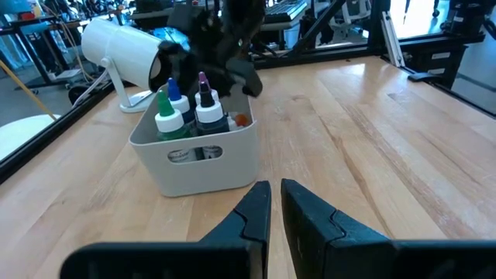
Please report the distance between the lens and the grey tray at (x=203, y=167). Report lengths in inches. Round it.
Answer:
Around 11 inches
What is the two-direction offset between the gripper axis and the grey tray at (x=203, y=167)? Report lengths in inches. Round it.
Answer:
Left by 2 inches and down by 3 inches
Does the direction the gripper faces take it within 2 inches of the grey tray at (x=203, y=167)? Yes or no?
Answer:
No
